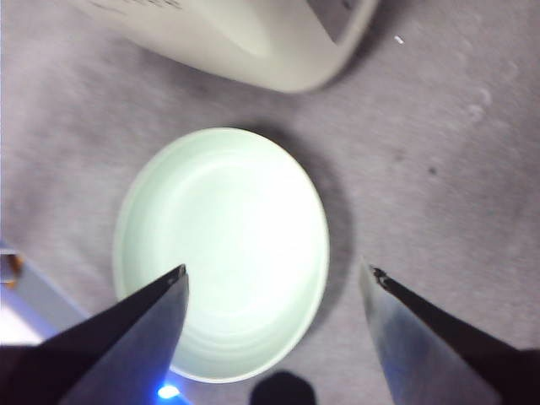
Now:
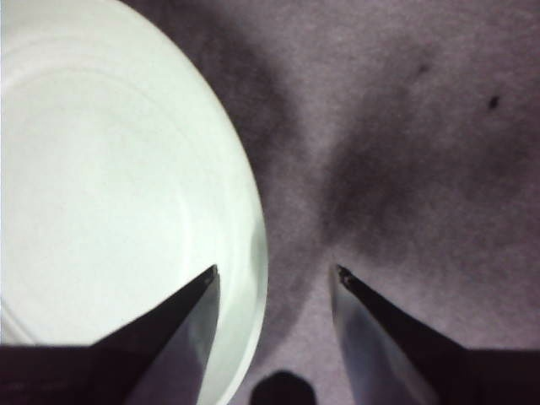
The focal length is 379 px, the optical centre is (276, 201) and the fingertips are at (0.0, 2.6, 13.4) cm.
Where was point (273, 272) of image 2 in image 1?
[330, 264]
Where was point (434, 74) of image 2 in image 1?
[403, 160]
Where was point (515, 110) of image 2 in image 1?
[443, 173]
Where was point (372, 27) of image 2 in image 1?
[374, 141]
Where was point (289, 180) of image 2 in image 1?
[337, 214]
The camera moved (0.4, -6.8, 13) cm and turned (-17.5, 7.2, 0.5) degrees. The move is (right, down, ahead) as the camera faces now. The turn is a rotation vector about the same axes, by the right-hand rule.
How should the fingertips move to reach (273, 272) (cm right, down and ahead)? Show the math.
Match in image 1: (330, 264)
Lens distortion: small
With the camera's turn undone = (330, 264) rotated by (17.5, -7.2, -0.5) degrees = (282, 147)
Shift in y = 147 - 272 = -125 px
Pixels from centre = 147 - 201 = -54 px
Depth = (focal length * move down - pixels from centre * move ahead) / shift = (379 * (-6.8) - (-54) * 13) / (-125) = (-2577.2 - (-702)) / (-125) = -1875.2 / (-125) = 15.0 cm
Right of the camera = (x - centre x) * depth / focal length = (273 - 276) * 15.0 / 379 = -0.1 cm
Down from the camera = (y - centre y) * depth / focal length = (272 - 201) * 15.0 / 379 = 2.8 cm
From the fingertips = (right, down, depth) - fingertips = (-0.1, 2.8, 15.0) - (0.0, 2.6, 13.4) = (-0.1, 0.2, 1.6) cm
Would the fingertips close on that exact spot? maybe
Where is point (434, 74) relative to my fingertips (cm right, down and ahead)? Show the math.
Match in image 1: (403, 160)
Lens distortion: small
With the camera's turn undone = (403, 160) rotated by (17.5, -7.2, -0.5) degrees = (359, 37)
Shift in x = 359 - 434 = -75 px
Pixels from centre = 359 - 276 = 83 px
Depth = (focal length * move right - pixels from centre * move ahead) / shift = (379 * 0.4 - 83 * 13) / (-75) = (151.6 - 1079) / (-75) = -927.4 / (-75) = 12.4 cm
Right of the camera = (x - centre x) * depth / focal length = (434 - 276) * 12.4 / 379 = 5.2 cm
Down from the camera = (y - centre y) * depth / focal length = (74 - 201) * 12.4 / 379 = -4.2 cm
From the fingertips = (right, down, depth) - fingertips = (5.2, -4.2, 12.4) - (0.0, 2.6, 13.4) = (5.2, -6.8, -1.0) cm
Would the fingertips close on that exact spot? no
